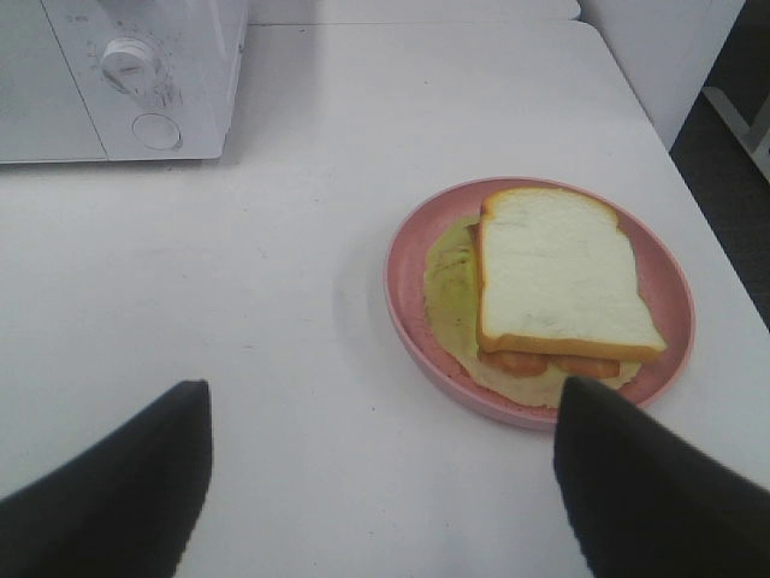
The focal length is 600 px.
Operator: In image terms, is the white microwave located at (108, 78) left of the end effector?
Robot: Yes.
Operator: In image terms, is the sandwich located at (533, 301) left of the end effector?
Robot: No.
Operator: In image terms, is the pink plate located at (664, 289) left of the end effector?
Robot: No.
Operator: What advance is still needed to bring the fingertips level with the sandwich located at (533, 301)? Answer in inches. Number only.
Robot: 9.4
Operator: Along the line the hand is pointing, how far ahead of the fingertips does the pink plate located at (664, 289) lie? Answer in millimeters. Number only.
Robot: 288
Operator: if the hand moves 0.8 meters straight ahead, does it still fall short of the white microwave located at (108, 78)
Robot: No.
